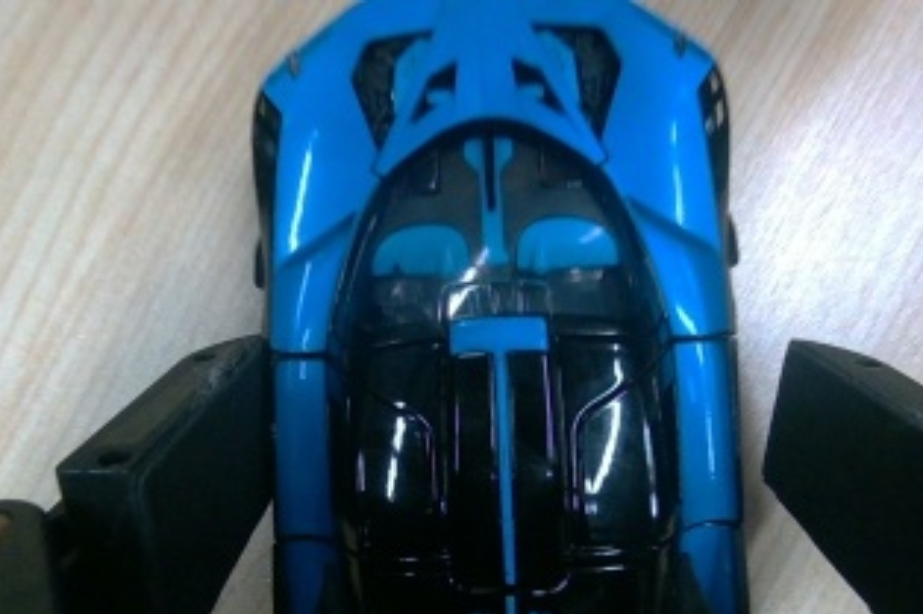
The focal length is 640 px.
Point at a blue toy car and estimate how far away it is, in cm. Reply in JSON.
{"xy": [498, 254], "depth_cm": 8.6}
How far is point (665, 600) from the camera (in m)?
0.071
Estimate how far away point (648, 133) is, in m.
0.087
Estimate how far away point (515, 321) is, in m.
0.074
